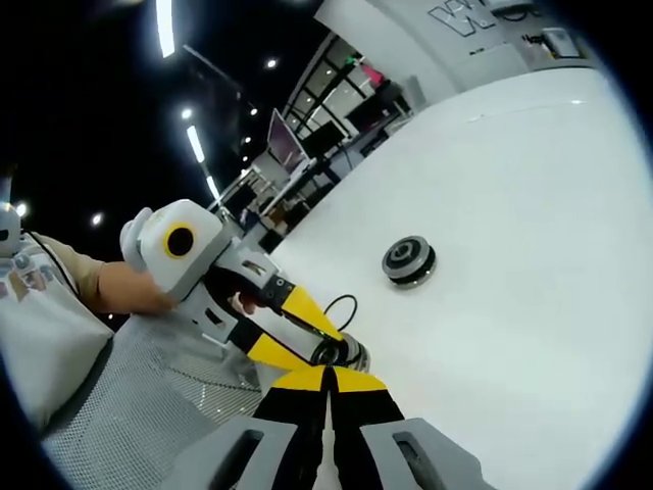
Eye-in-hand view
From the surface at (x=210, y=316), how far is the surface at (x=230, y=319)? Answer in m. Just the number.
0.017

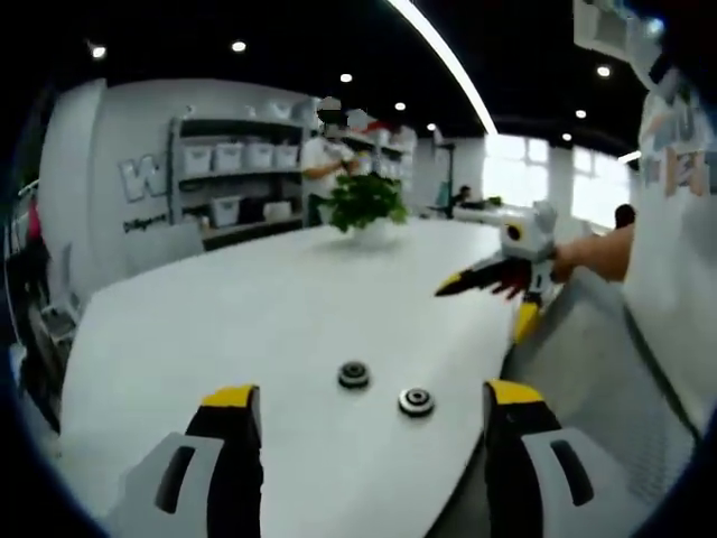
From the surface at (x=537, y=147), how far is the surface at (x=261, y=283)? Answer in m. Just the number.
5.169

